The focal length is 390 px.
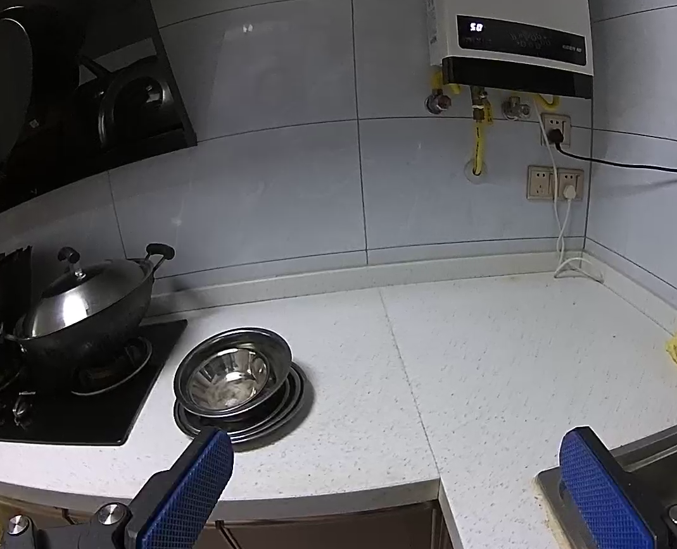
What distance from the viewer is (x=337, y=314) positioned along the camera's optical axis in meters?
0.642

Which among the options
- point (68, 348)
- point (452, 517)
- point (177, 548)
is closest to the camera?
point (177, 548)

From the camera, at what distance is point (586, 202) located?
2.262 ft

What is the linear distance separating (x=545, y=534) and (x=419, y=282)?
0.538 meters

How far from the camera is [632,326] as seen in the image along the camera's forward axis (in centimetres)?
48.3

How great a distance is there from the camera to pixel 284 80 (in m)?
0.602

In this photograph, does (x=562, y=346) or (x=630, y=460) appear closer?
(x=630, y=460)

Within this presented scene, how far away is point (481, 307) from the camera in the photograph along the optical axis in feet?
1.985

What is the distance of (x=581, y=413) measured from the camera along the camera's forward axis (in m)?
0.339

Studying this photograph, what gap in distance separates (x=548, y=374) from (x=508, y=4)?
1.749 ft

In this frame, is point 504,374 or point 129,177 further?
point 129,177

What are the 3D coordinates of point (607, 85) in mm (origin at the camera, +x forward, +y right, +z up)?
(585, 524, 411)

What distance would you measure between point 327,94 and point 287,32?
0.139 m

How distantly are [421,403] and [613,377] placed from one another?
0.250m

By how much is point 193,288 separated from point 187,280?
0.019 m

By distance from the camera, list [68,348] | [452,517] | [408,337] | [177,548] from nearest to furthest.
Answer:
[177,548] → [452,517] → [68,348] → [408,337]

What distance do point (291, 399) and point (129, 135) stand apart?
1.664ft

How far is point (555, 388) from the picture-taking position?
0.386 metres

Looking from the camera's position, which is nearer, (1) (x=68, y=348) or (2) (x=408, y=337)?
(1) (x=68, y=348)

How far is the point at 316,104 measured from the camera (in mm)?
620

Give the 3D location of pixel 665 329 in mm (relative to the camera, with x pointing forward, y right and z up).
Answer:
(461, 527, -77)

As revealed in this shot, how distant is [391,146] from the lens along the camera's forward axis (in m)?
0.650

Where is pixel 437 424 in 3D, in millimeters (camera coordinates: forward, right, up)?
(370, 100, -154)
